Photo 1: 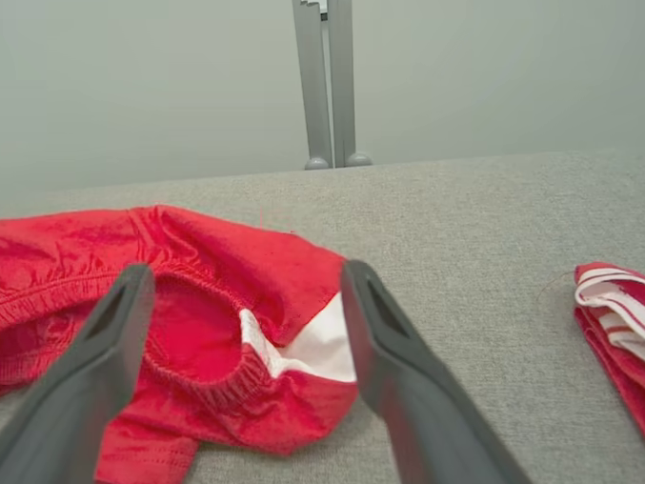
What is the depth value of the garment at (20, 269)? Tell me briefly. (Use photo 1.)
Roughly 254 millimeters from the viewpoint.
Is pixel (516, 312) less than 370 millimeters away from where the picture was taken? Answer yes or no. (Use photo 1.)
yes
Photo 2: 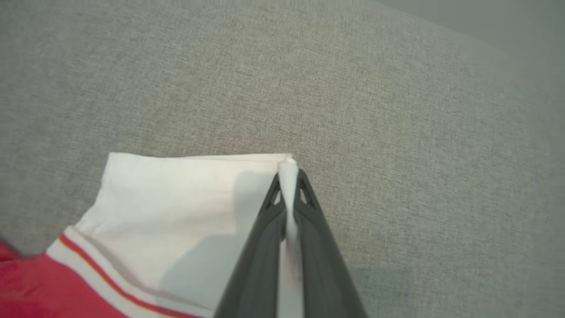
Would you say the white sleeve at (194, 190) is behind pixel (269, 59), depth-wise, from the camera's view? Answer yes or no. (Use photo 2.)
no
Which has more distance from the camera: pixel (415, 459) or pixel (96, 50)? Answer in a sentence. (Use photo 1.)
Pixel (96, 50) is further.
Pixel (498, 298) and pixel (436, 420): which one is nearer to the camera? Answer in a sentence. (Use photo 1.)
Pixel (436, 420) is the nearer one.
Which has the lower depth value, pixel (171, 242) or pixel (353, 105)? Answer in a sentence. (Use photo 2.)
That's pixel (171, 242).
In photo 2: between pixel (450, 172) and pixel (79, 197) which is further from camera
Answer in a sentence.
Pixel (450, 172) is the more distant one.
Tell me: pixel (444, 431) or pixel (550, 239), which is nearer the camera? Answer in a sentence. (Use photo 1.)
Pixel (444, 431) is nearer the lens.
